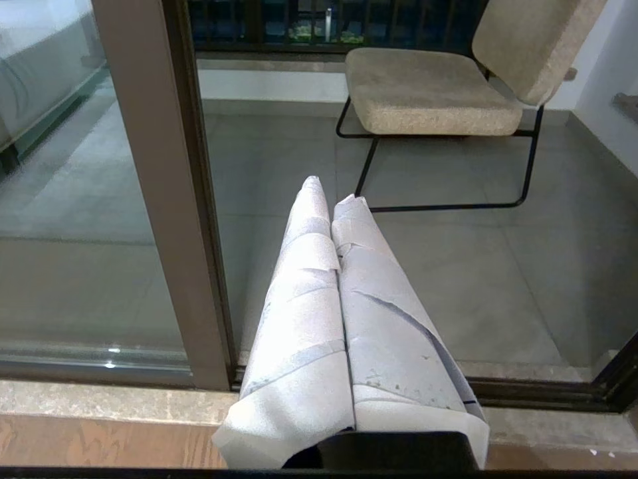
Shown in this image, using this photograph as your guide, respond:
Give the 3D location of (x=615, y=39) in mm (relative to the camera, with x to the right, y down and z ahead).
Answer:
(1260, -852, 1930)

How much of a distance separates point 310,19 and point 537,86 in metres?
1.142

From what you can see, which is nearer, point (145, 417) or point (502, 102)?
point (145, 417)

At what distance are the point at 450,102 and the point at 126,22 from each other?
1173 millimetres

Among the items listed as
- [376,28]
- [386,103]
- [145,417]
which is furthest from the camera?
[376,28]

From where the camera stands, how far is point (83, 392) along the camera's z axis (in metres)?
1.005

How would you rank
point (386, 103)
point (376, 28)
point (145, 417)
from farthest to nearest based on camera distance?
point (376, 28), point (386, 103), point (145, 417)

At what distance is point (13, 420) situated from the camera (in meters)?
0.950

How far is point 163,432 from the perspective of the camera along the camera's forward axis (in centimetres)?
95.2

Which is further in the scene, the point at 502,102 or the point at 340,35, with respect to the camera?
the point at 340,35

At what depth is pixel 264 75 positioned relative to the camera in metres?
2.121

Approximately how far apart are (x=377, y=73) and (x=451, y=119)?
379 mm

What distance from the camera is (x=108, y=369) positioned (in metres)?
1.002

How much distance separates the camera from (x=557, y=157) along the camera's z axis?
192.8 cm

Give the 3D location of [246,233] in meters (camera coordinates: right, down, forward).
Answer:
(-0.265, -0.020, 1.548)

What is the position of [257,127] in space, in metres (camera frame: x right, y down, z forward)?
(-0.298, -0.533, 2.069)

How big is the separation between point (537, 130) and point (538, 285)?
1.750 feet

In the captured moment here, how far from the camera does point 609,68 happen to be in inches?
76.65

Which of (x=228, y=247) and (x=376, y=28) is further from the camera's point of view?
(x=376, y=28)

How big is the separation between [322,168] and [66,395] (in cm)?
124.1

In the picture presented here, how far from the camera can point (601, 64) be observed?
2.007 m

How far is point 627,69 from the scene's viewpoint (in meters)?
1.849

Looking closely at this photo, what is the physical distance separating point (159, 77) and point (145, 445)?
789 mm
